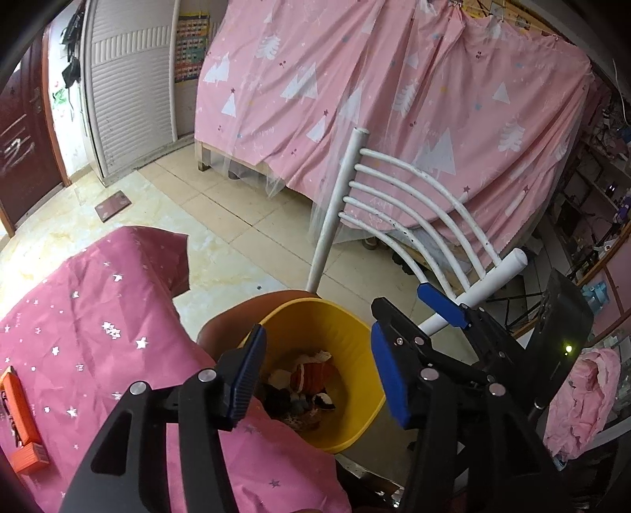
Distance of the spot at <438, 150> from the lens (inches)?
~34.5 inches.

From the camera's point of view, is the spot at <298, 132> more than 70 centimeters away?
Yes.

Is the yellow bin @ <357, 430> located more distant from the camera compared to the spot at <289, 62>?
No.

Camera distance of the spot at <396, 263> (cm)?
~139.0 centimeters.

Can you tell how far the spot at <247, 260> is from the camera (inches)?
~47.1 inches.

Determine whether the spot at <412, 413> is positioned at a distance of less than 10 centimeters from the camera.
Yes.

